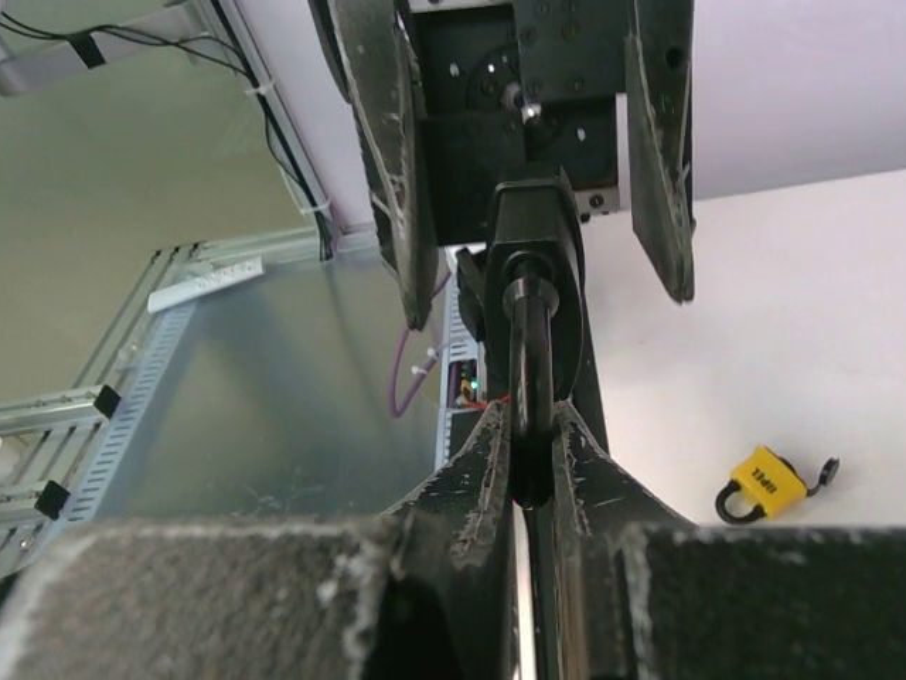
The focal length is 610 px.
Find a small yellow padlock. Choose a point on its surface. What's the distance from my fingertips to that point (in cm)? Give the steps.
Where the fingertips would meet: pixel (531, 414), depth ≈ 14.9 cm
Small yellow padlock: pixel (765, 478), depth ≈ 46.4 cm
Forward = object depth − fingertip depth = 46.4 − 14.9 = 31.5 cm
Right of the fingertips ≈ 17.7 cm
Down from the fingertips ≈ 8.7 cm
Distance = √(forward² + right² + down²) = √(31.5² + 17.7² + 8.7²) = 37.2 cm
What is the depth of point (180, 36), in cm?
62.3
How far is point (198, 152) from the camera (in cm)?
113.2
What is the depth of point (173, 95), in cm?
111.9
